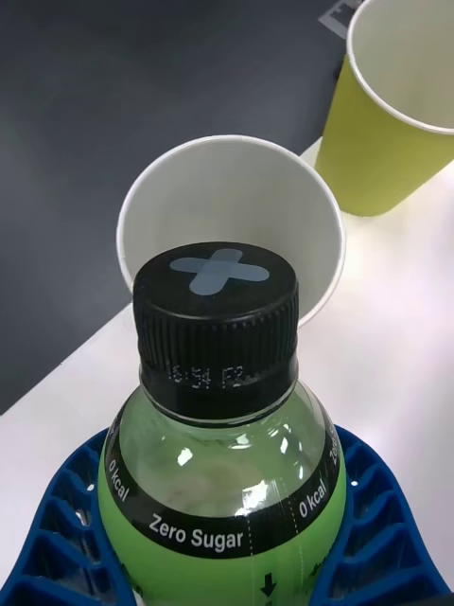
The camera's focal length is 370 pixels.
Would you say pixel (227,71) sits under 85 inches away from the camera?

Yes.

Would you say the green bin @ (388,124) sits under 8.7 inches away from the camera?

No.

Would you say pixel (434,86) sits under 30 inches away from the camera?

Yes.

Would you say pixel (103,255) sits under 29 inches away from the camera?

No.

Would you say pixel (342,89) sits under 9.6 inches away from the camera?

No.

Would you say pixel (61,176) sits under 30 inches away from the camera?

No.

